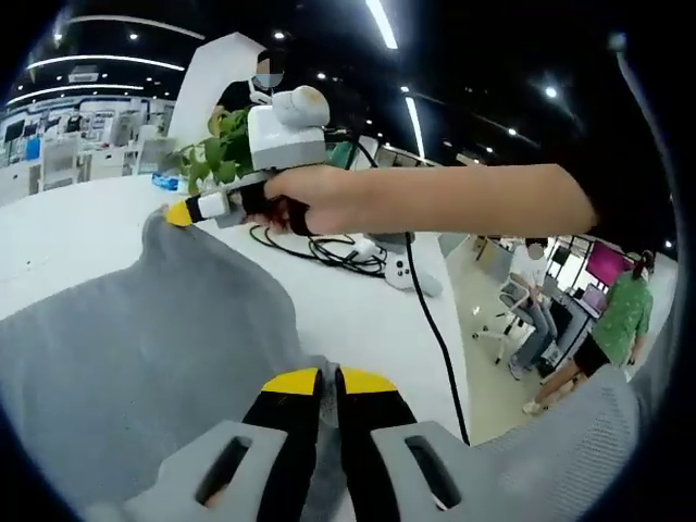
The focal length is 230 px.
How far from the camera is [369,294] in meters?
0.39

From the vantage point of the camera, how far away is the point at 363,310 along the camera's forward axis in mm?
337

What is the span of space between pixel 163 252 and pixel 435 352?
36.8 centimetres

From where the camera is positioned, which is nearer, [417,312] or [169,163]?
[417,312]

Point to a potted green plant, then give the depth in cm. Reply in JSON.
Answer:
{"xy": [218, 153], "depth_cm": 42.2}

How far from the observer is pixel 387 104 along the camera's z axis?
3793mm

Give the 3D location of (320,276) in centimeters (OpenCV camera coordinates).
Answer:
(-3.2, 2.0, 38.8)

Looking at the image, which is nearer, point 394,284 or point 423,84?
point 394,284

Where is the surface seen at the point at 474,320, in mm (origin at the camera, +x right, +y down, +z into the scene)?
(1525, 623, 2214)

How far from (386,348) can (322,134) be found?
250 mm

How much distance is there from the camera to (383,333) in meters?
0.30

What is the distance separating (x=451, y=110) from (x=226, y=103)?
12.816 ft

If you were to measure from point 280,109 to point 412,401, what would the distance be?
0.991 feet

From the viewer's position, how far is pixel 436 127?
153.89 inches

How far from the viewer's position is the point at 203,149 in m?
0.45

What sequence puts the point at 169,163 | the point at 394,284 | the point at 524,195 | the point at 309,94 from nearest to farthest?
the point at 524,195, the point at 309,94, the point at 394,284, the point at 169,163

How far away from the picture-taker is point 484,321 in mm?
2254

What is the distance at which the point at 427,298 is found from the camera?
452mm

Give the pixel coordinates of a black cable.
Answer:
[327, 251]
